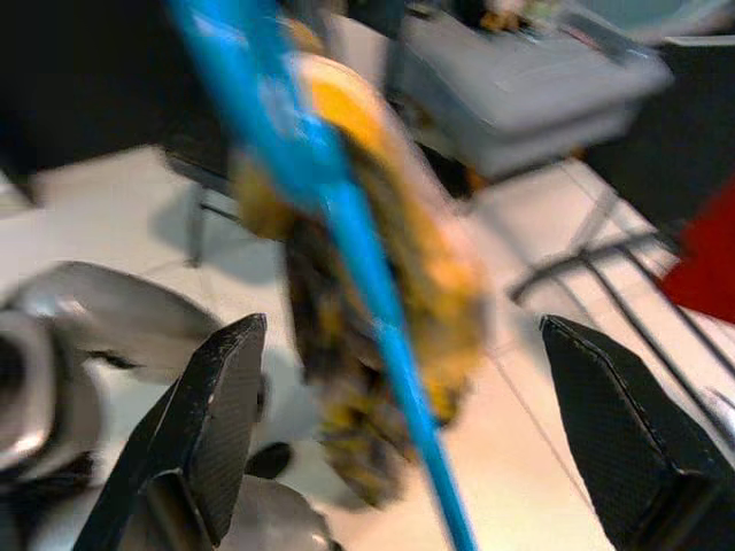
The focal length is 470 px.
Distance of the point at x=625, y=445 from the lens?
Answer: 77 millimetres
For this image, determine the depth of the point at x=663, y=435.
Answer: 71 millimetres
Need depth of the point at x=717, y=494 from the camera.
Answer: 65 millimetres
